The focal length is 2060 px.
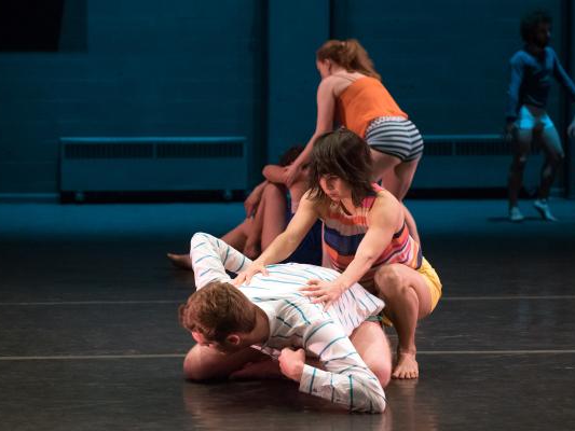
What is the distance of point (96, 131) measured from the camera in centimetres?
1794

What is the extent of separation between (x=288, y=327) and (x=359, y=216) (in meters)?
0.69

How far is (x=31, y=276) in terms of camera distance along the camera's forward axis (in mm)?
10322

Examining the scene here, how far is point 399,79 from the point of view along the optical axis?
18270 millimetres

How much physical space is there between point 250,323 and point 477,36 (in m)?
13.1

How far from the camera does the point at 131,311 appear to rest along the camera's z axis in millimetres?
8468

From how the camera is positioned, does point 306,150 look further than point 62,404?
Yes

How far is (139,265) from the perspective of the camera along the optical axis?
10.9m

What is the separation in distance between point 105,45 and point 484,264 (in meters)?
7.50

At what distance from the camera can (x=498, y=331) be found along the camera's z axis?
25.3 feet

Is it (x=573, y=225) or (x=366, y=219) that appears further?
(x=573, y=225)

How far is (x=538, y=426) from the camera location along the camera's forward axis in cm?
540

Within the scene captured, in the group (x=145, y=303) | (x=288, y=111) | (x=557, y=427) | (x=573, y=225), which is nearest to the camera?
(x=557, y=427)

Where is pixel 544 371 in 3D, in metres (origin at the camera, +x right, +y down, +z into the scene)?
(0.81, 0.49, 6.51)

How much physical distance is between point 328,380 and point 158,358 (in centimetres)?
153

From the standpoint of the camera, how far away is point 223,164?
18.0m

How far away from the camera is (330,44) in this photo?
9352 millimetres

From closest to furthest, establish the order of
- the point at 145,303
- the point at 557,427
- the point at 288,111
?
the point at 557,427 → the point at 145,303 → the point at 288,111

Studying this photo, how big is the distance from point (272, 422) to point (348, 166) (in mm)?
923

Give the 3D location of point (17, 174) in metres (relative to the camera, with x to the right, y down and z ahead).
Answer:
(-2.34, -0.36, 17.82)

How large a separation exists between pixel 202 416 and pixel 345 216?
0.97m

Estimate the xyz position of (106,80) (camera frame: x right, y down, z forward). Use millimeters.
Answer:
(-1572, -1174, 17839)
